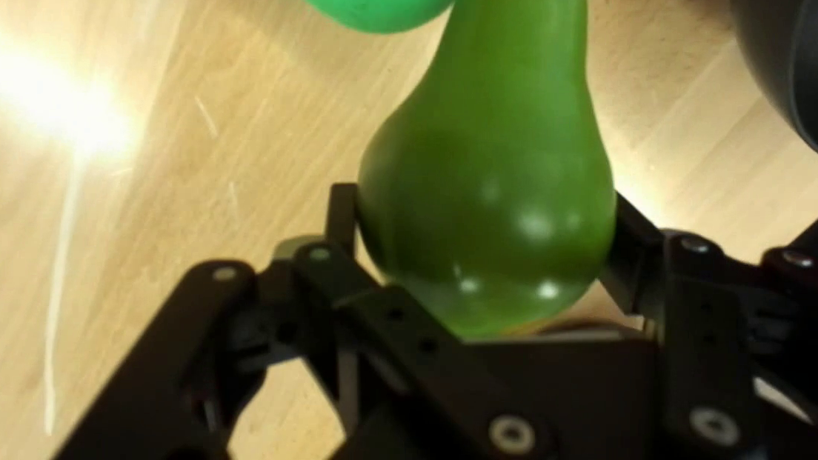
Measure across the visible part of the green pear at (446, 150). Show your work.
Actual size ≈ 5.9 cm
Edges: (362, 163), (598, 129)
Apparent size = √((598 - 362)² + (163 - 129)²) = 238 px
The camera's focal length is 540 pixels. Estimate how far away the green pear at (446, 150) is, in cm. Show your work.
Depth = focal length × actual size / apparent size = 540 × 5.9 / 238 = 13.4 cm
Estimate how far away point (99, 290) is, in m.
0.25
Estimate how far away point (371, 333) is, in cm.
8.9
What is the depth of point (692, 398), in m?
0.07
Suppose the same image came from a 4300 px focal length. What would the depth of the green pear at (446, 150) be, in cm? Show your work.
Depth = focal length × actual size / apparent size = 4300 × 5.9 / 238 = 106.6 cm
